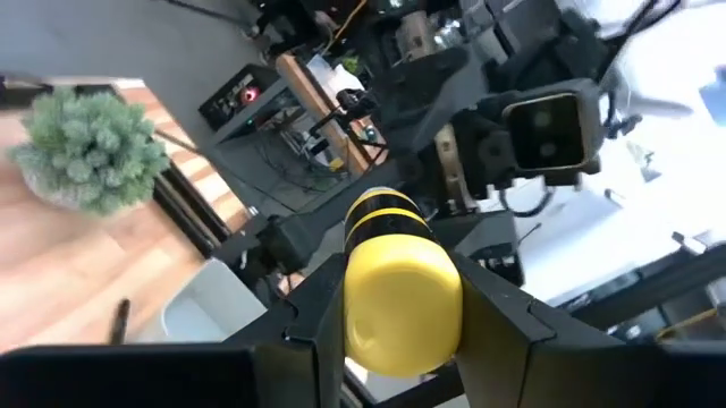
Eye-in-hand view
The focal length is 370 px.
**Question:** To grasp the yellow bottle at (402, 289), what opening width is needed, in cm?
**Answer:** 2.7 centimeters

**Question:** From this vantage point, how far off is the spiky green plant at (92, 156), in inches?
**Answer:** 15.0 inches

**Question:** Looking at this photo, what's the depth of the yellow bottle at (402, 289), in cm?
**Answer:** 8.6 centimeters

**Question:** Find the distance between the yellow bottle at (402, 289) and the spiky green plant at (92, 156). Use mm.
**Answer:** 424 millimeters

